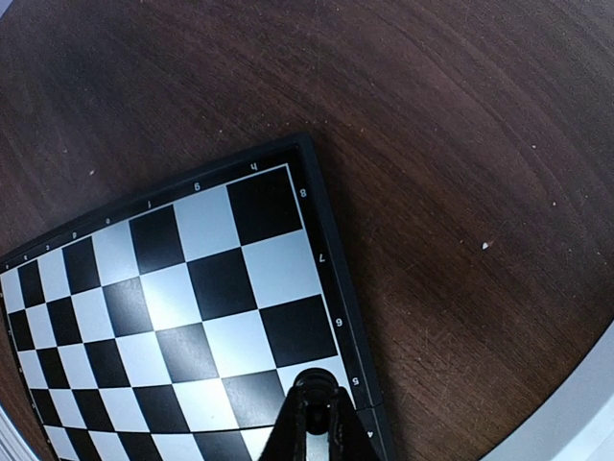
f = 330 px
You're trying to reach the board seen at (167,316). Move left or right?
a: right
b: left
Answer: b
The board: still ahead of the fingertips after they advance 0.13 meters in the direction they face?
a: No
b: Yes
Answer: a
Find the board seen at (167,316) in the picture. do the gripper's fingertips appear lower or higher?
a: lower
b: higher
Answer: a
